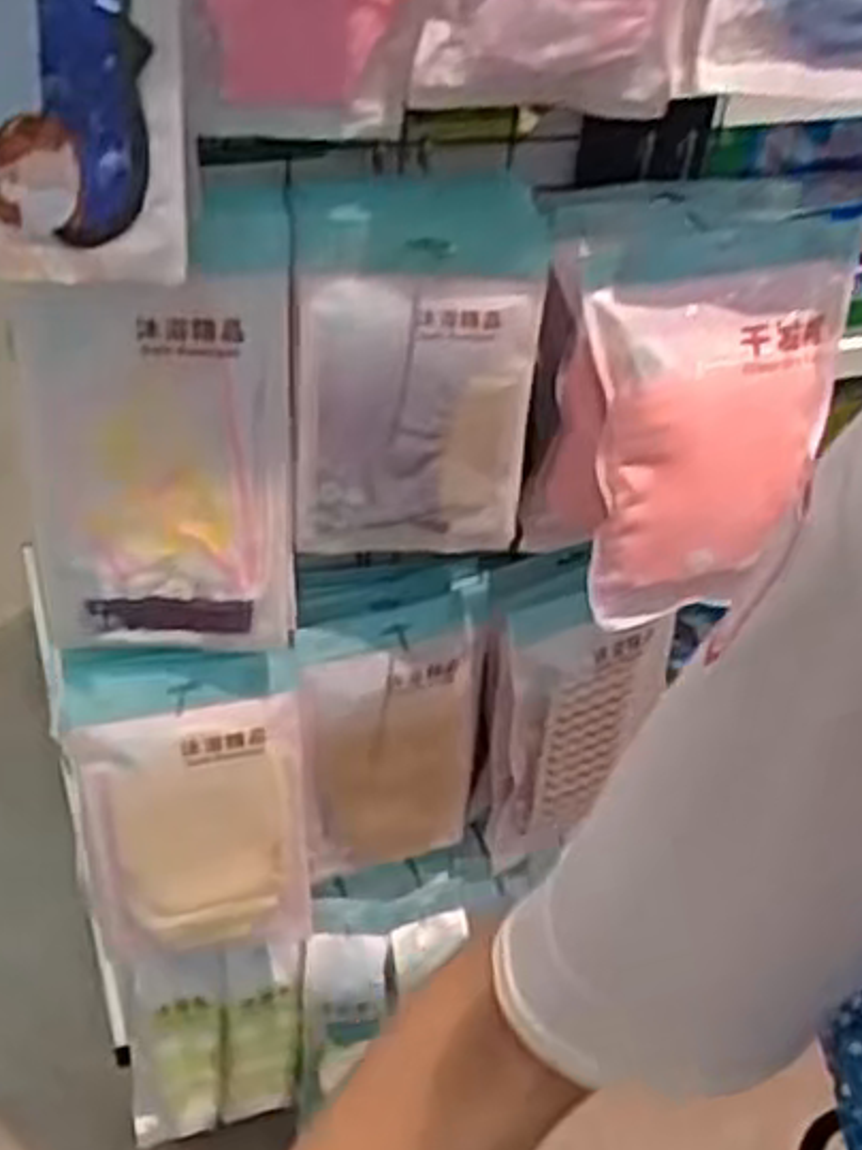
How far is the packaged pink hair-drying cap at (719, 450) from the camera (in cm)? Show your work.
Endpoints: (719, 230), (719, 607)
Actual size ≈ 21.8 cm
Apparent size = 607 - 230 = 377 px
Focal length ≈ 1410 px
Depth = focal length · actual size / apparent size = 1410 · 21.8 / 377 = 81.5 cm
